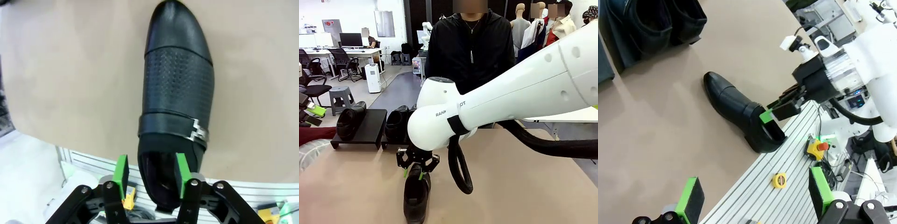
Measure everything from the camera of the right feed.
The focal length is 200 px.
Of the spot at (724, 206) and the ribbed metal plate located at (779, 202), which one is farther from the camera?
ribbed metal plate located at (779, 202)

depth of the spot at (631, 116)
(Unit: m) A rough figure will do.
0.39

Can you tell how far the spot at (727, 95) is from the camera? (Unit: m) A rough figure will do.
0.50

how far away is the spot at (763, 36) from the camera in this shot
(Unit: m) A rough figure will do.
0.75

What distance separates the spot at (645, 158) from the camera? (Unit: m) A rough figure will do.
0.38

